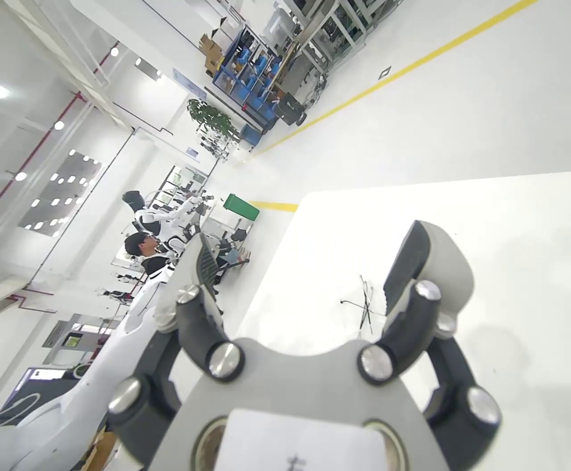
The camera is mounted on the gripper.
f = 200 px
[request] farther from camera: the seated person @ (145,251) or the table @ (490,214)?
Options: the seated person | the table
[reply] the seated person
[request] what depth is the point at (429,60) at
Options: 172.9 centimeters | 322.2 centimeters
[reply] 172.9 centimeters
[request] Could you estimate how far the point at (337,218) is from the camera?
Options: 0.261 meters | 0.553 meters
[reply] 0.553 meters
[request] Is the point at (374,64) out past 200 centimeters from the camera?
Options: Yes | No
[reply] Yes
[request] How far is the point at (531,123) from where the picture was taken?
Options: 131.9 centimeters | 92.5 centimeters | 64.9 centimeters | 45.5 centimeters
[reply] 92.5 centimeters
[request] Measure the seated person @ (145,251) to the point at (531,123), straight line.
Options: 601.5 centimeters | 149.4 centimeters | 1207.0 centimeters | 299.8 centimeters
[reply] 299.8 centimeters
